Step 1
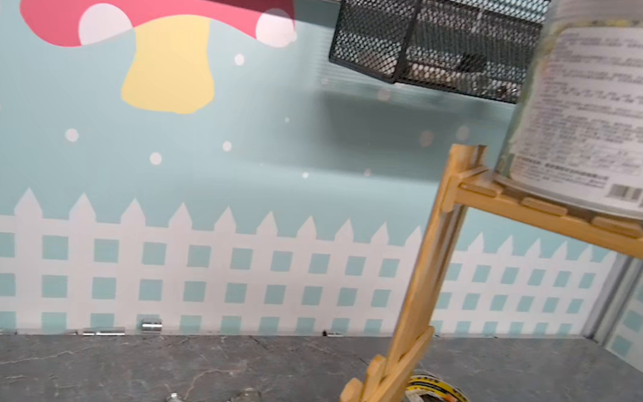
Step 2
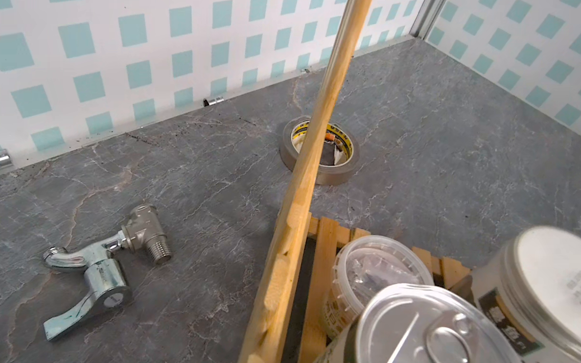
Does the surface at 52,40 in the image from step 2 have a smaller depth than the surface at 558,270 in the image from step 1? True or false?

True

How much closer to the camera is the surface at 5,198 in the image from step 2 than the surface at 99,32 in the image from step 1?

12.4 cm

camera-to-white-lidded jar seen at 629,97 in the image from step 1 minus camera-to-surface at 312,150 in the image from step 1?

-33.5 cm

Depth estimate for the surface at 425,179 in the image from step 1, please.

64.2 cm

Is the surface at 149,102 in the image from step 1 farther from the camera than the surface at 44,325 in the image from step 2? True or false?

True

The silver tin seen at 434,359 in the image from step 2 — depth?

13.8 cm

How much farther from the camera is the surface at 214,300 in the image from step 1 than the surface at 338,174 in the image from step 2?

16.0 cm

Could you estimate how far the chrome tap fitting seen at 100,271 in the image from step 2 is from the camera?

22.9 cm

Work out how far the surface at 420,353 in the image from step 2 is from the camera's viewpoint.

14.0 cm

